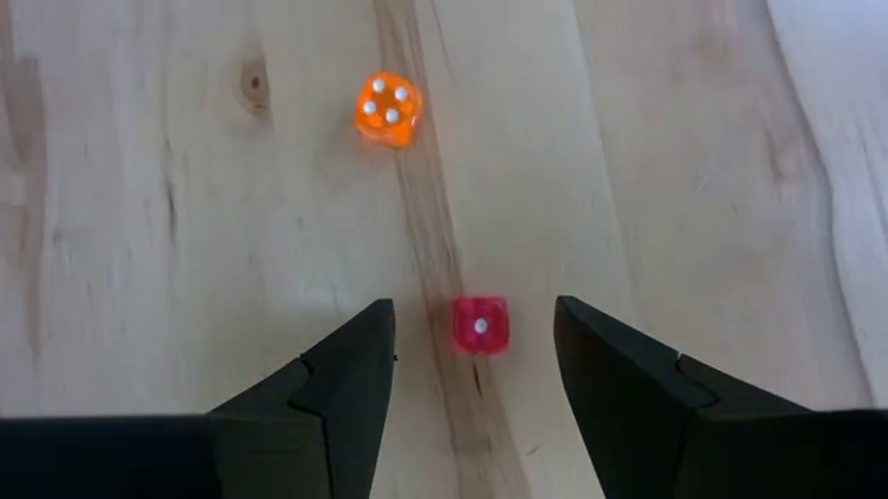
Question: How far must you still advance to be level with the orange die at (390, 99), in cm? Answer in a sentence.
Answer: The approach-axis offset between the TCP and the orange die at (390, 99) is 2.2 cm.

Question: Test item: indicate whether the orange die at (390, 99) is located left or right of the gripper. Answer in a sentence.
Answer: In the photo, the orange die at (390, 99) is found to the left of the gripper.

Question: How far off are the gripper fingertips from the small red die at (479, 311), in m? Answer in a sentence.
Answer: The small red die at (479, 311) sits 0.004 m from the gripper's fingertips.

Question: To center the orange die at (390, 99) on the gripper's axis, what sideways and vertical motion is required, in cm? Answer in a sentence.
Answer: It's 2.3 cm left and 5.1 cm up in the gripper's frame.

